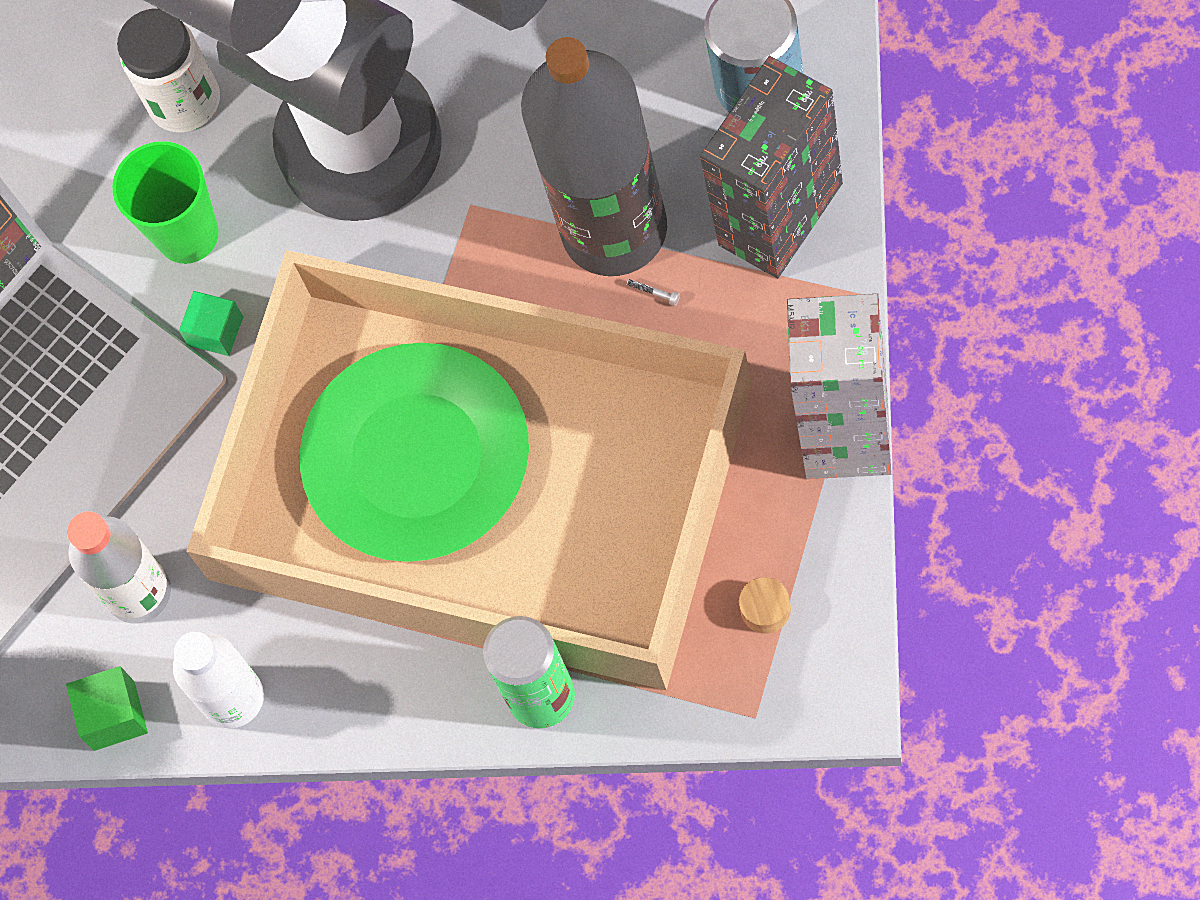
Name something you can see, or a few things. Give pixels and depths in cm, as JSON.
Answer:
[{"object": "can", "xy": [529, 672], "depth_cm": 239.6}, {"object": "box", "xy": [773, 166], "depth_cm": 246.5}]

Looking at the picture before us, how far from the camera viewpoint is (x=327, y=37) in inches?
96.19

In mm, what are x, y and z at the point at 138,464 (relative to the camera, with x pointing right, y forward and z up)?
(-372, 2621, -12)

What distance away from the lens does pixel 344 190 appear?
8.717ft

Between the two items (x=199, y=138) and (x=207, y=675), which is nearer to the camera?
(x=207, y=675)

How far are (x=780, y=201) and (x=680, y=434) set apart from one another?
0.207 meters

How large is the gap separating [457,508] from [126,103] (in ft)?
1.557

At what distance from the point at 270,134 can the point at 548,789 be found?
989 mm

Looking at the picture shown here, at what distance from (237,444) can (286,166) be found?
256 millimetres

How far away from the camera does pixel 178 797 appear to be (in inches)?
137.81

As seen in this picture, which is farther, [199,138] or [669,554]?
[199,138]

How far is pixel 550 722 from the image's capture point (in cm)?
250.4

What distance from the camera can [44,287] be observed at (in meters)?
2.684

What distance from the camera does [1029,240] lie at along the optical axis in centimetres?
360.3

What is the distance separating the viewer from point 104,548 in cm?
246.4

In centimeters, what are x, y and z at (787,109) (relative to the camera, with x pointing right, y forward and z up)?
(14.3, 247.9, 25.9)

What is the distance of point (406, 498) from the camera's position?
259.0 cm
